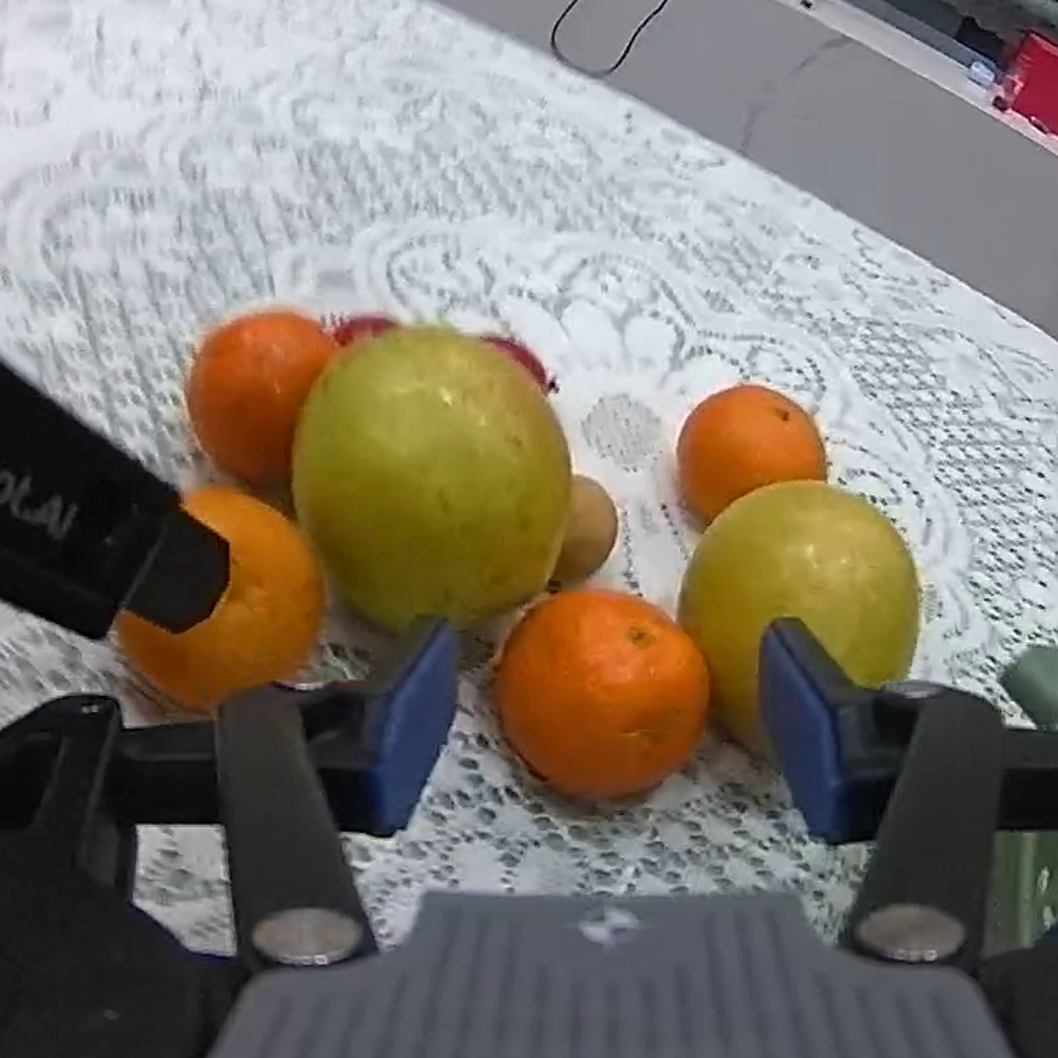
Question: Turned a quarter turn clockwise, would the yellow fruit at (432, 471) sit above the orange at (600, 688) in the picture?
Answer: yes

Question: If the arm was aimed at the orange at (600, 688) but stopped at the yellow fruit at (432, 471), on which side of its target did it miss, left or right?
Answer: left

